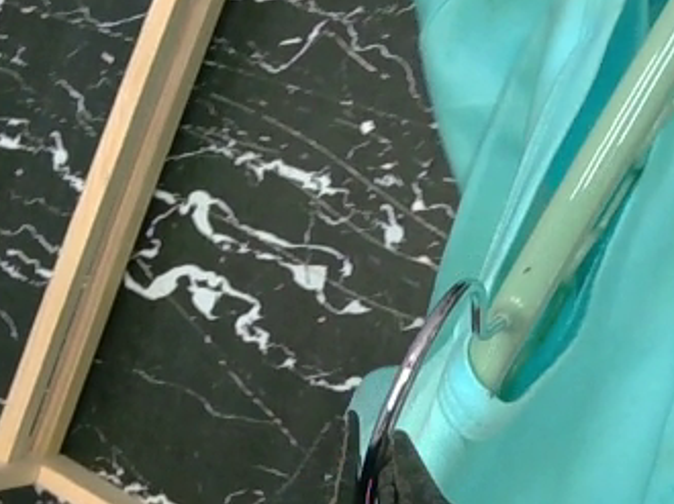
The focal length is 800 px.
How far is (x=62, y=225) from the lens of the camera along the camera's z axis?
1.557 feet

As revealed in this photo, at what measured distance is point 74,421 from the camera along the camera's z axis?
455 mm

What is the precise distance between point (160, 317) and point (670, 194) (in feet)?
0.875

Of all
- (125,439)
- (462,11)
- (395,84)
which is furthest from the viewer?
(125,439)

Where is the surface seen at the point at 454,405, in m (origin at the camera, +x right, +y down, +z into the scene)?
(0.030, 0.039, 0.202)

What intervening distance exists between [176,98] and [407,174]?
5.24 inches

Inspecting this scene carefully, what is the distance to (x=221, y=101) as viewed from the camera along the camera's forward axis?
44.5 centimetres

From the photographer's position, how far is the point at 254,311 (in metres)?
0.421

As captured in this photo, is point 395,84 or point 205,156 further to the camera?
point 205,156

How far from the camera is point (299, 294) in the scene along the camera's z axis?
413 mm

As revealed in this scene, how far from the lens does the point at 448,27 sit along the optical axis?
0.380 m

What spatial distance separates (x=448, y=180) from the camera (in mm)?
392

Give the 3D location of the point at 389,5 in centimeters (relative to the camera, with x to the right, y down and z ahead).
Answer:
(2.7, -12.2, 41.6)

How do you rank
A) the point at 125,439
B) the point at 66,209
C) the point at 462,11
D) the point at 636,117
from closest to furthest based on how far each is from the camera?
1. the point at 636,117
2. the point at 462,11
3. the point at 125,439
4. the point at 66,209

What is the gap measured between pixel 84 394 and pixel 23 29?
8.74 inches

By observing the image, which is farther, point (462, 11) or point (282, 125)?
point (282, 125)

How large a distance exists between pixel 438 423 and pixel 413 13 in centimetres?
26.4

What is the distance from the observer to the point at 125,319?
0.450m

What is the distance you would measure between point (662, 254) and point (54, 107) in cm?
34.9

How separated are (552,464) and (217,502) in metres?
0.186

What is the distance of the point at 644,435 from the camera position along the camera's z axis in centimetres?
32.5

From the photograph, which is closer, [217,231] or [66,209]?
[217,231]

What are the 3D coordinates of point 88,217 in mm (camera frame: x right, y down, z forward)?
(-125, -17, 415)
